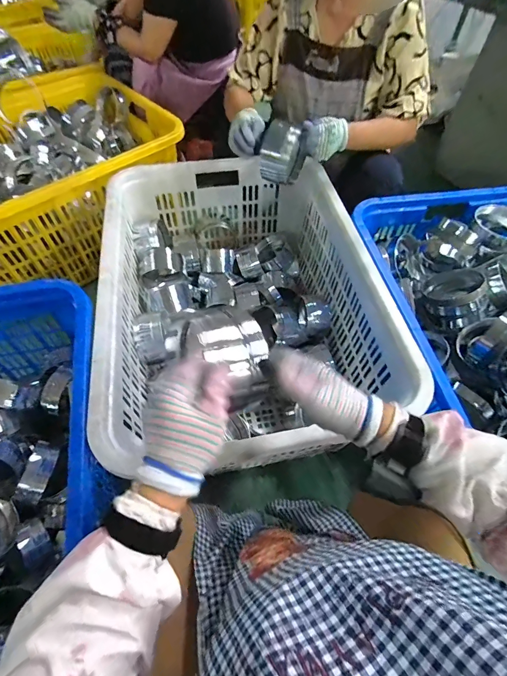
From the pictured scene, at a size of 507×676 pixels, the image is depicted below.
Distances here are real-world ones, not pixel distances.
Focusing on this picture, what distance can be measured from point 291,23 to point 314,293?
693 millimetres

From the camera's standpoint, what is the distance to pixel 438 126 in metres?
1.715

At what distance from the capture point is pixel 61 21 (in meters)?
1.121

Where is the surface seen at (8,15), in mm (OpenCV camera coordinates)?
(-1260, -1655, 1730)

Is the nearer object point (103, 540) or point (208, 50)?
point (103, 540)

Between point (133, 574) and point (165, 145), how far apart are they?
111.4cm

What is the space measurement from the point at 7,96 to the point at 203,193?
68.2cm

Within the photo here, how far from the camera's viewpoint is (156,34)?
45.24 inches

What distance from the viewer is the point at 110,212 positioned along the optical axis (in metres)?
0.816

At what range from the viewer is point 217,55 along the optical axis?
3.975 feet

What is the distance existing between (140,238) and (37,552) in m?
0.738

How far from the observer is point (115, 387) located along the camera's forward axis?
61.4cm

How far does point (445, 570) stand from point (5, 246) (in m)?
1.158

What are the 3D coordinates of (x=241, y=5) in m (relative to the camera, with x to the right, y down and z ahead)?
(-0.079, -2.103, 2.132)

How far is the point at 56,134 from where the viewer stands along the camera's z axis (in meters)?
1.083

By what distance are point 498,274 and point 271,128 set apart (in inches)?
25.03

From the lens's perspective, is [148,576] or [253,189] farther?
[253,189]

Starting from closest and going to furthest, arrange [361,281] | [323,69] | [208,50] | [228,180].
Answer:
[361,281], [323,69], [228,180], [208,50]

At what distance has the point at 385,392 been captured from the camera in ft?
2.261

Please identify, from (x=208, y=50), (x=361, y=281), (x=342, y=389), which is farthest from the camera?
(x=208, y=50)

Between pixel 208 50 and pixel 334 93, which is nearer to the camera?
pixel 334 93

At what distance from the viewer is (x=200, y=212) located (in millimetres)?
1053

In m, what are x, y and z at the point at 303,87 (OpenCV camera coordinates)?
(0.134, -0.670, 0.901)
